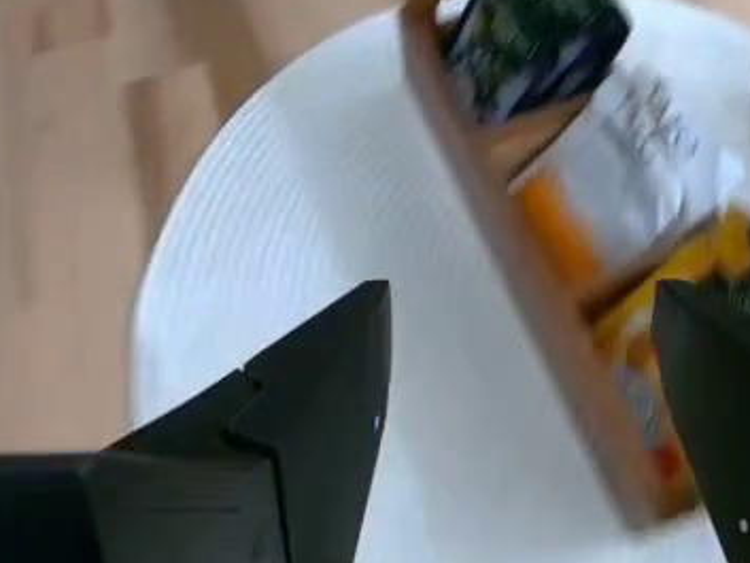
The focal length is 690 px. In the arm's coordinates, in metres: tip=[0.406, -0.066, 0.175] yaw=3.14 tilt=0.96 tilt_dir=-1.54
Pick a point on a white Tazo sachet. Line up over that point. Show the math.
White Tazo sachet: pixel (634, 175)
Where the gripper would land: (525, 513)
Error right in the image ~ 0.047 m
Error up in the image ~ 0.113 m
Image right, in the arm's axes = (cos(yaw), sin(yaw)) = (cos(3.14), sin(3.14)) = (-1.000, 0.002)
Image up, in the arm's axes = (-sin(yaw), cos(yaw)) = (-0.002, -1.000)
Move = error right * image right + error up * image up = 0.047 * (-1.000, 0.002) + 0.113 * (-0.002, -1.000) = (-0.047, -0.113) m
Goal = tip + move = (0.406, -0.066) + (-0.047, -0.113) = (0.359, -0.179) m
Length of the move = sqrt((-0.047)**2 + (-0.113)**2) = 0.122 m
Lined up already (within 0.02 m)? 0.122 >= 0.02, so no
